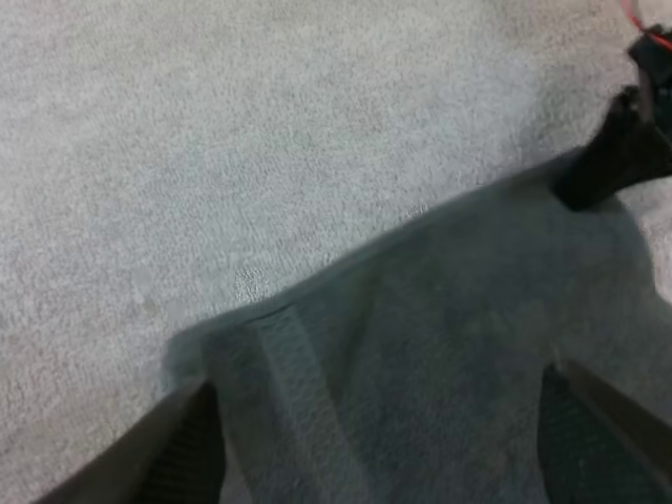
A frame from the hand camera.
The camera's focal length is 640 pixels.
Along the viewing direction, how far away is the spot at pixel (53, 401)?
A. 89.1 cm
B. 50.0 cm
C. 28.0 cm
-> C
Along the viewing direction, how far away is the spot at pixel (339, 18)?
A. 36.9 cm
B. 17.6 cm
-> A
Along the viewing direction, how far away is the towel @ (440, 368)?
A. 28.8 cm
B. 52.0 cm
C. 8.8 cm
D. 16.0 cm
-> A
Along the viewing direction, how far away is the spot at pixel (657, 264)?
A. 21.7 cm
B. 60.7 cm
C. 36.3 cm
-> C
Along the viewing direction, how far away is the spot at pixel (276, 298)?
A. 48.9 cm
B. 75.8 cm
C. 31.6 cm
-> C
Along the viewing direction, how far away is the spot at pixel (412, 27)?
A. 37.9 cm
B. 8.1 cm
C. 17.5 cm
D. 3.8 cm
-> A
